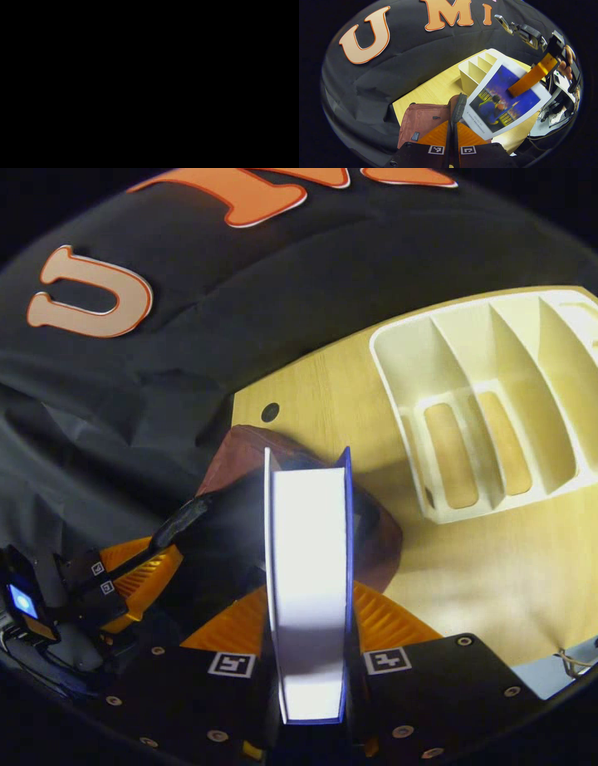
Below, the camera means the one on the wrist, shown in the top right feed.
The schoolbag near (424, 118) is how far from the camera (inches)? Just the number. 15
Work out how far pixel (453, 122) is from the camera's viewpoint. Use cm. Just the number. 13
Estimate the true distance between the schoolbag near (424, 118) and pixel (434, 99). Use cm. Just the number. 19
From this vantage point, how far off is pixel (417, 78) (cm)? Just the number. 58
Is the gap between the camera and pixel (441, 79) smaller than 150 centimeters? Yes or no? yes
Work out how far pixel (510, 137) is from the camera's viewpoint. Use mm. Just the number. 274
